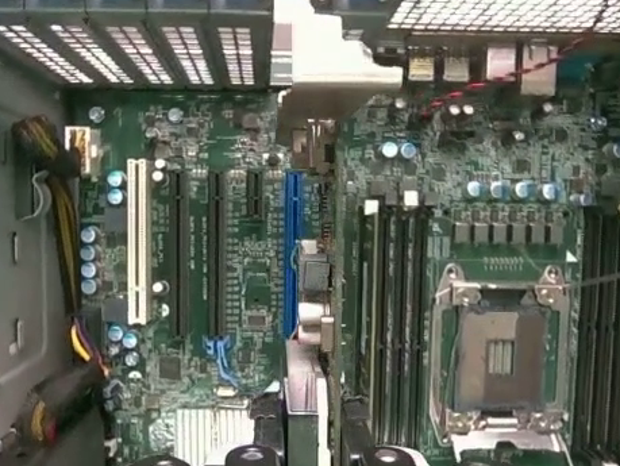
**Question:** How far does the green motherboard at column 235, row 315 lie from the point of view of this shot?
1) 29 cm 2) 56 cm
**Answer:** 1

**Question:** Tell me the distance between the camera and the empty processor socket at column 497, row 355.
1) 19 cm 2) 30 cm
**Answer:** 2

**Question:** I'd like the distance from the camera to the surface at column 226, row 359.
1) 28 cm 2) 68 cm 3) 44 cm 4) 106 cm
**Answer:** 1

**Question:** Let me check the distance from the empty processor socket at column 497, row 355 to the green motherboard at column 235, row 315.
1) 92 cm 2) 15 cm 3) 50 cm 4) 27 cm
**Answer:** 2

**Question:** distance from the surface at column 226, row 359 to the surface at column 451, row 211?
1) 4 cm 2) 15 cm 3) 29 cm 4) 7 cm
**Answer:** 2

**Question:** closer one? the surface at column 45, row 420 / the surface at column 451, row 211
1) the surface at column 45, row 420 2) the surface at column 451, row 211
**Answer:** 1

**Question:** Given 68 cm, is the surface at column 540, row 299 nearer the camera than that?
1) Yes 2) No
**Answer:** 1

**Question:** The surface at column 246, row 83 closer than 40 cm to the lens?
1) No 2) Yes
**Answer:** 2

